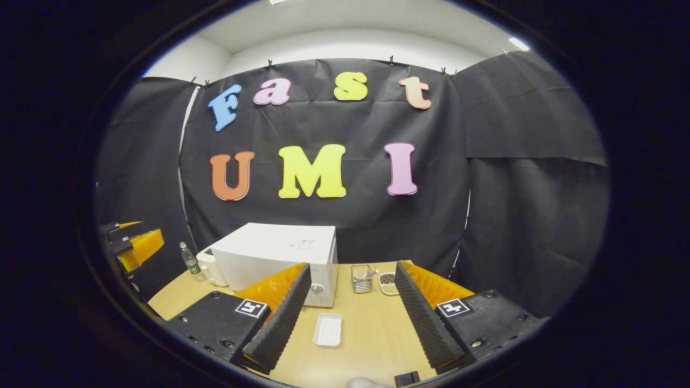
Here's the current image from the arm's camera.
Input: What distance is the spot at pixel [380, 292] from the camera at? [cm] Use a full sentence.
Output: Seen from the camera, the spot at pixel [380, 292] lies at a depth of 59.1 centimetres.
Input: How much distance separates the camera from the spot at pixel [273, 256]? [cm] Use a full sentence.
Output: From the lens, the spot at pixel [273, 256] is about 45.1 centimetres away.
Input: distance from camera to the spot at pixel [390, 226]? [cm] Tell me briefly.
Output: The spot at pixel [390, 226] sits 89.9 centimetres from the camera.
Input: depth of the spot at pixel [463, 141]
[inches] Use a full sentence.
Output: The camera sees the spot at pixel [463, 141] at a depth of 31.3 inches.
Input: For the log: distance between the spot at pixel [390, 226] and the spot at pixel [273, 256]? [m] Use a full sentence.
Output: The actual distance between the spot at pixel [390, 226] and the spot at pixel [273, 256] is close to 0.638 metres.
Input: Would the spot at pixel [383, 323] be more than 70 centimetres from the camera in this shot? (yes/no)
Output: No.
